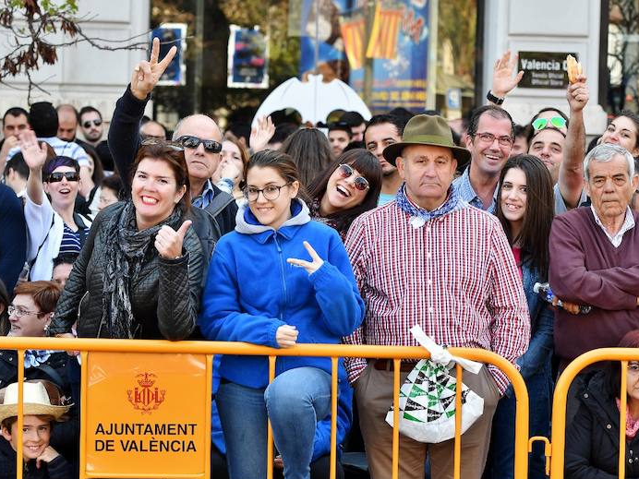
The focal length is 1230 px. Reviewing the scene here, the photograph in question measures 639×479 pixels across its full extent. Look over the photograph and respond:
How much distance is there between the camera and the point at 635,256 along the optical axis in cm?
637

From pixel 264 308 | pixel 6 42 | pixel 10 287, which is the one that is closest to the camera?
pixel 264 308

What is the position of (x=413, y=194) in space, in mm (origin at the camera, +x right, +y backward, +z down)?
(466, -6084, -225)

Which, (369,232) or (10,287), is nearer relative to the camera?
(369,232)

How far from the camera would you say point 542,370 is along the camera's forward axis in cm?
675

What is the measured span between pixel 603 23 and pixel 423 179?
7.89 m

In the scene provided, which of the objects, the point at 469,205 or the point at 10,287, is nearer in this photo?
the point at 469,205

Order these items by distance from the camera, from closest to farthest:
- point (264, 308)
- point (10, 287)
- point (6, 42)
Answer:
point (264, 308) < point (10, 287) < point (6, 42)

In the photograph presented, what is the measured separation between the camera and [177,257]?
213 inches

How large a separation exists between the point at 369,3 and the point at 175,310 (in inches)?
347

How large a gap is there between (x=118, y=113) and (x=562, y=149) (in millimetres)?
2966

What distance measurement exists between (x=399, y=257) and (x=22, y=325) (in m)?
2.31

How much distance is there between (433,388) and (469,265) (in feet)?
2.13

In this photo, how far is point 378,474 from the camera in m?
5.81

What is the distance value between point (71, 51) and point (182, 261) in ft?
25.2

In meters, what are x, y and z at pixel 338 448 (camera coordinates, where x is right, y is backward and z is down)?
(0.09, -5.98, 1.02)

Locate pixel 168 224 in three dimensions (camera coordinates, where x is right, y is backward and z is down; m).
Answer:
(-0.71, -5.76, -0.07)

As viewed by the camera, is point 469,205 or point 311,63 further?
point 311,63

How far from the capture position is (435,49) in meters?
13.8

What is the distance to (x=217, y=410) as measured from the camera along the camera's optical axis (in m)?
5.84

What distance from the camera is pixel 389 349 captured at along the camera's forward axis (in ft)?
18.2

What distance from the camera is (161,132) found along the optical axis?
10541 mm

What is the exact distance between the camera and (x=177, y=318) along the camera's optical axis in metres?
5.50
